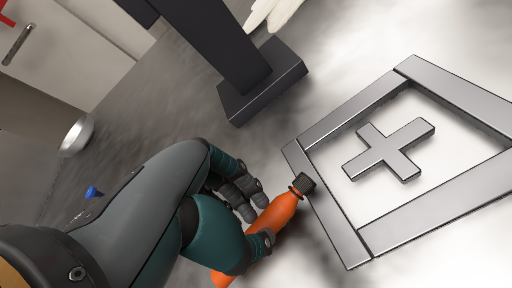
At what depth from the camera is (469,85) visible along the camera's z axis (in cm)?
16.0

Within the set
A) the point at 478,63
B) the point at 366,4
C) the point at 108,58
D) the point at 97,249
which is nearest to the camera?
the point at 97,249

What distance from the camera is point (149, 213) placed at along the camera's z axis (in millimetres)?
76

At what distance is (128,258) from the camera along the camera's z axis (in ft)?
0.209

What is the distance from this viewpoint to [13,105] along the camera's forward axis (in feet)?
6.670

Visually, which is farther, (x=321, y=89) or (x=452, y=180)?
(x=321, y=89)

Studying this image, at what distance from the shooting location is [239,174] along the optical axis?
171mm

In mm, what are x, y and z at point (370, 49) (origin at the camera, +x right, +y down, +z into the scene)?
(134, -111, 241)

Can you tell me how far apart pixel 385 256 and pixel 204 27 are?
0.877ft

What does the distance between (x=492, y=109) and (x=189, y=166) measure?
0.209 metres

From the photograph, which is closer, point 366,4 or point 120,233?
point 120,233

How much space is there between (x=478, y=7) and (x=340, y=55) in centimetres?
12.4

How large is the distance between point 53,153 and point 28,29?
3.222 feet

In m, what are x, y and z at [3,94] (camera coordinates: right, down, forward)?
(-2.483, -0.487, 2.021)

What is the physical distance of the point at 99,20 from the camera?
145.6 cm

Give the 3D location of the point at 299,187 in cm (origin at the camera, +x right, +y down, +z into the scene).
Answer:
(3.7, 3.7, 17.6)

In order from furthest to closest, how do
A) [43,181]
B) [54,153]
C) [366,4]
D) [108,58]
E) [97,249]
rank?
[108,58], [54,153], [43,181], [366,4], [97,249]

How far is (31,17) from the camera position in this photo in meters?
1.342

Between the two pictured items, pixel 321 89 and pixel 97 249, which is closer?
pixel 97 249

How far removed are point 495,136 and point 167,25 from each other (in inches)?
107.46

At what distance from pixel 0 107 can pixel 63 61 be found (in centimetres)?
105.6

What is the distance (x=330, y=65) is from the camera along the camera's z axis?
0.265 metres

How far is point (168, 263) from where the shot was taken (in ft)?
0.244
